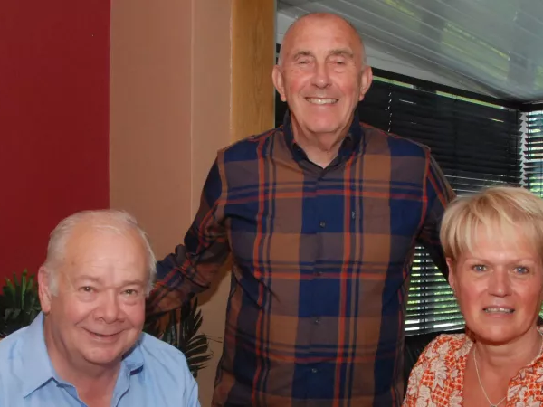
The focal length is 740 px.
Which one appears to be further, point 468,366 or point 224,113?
point 224,113

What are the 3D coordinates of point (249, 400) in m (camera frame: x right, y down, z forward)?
(-0.06, 0.57, 2.13)

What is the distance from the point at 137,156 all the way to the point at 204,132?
1.32ft

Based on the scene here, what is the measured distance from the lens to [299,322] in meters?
2.07

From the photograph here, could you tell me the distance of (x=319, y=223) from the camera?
210 centimetres

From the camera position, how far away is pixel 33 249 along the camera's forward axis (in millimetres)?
3234

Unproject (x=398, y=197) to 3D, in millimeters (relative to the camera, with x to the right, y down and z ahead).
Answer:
(366, -17, 2121)

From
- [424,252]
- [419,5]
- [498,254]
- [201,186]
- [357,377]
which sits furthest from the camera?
[424,252]

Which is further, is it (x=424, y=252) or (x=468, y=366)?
(x=424, y=252)

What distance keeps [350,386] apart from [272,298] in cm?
33

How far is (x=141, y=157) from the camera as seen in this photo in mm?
3431

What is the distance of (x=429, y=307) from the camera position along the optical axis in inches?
238

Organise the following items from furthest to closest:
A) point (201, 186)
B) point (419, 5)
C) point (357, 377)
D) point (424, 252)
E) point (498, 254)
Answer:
point (424, 252), point (419, 5), point (201, 186), point (357, 377), point (498, 254)

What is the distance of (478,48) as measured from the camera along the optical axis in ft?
17.0

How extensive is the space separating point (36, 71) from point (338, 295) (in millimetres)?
1876

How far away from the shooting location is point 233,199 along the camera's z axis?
7.18 feet

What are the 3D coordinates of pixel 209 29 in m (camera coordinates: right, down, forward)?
(-0.27, -0.77, 3.25)

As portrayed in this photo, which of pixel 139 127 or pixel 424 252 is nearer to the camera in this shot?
pixel 139 127

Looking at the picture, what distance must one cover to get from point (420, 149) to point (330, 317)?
0.56 metres

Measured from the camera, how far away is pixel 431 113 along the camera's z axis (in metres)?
5.91

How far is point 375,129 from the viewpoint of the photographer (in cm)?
222

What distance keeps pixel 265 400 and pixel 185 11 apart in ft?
6.03

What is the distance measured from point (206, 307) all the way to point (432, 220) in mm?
1381
